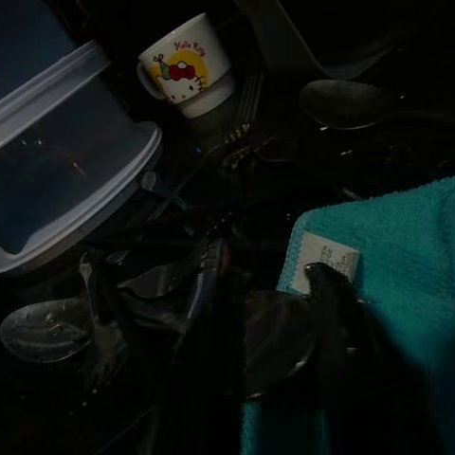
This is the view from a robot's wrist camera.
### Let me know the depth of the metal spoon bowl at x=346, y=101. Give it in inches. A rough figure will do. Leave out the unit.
9

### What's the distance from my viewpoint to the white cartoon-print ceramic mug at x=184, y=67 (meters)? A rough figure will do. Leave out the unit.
0.40

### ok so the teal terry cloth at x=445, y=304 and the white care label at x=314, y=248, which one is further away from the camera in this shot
white care label

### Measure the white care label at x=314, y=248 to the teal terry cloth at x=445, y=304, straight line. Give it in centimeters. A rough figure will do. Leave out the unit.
6

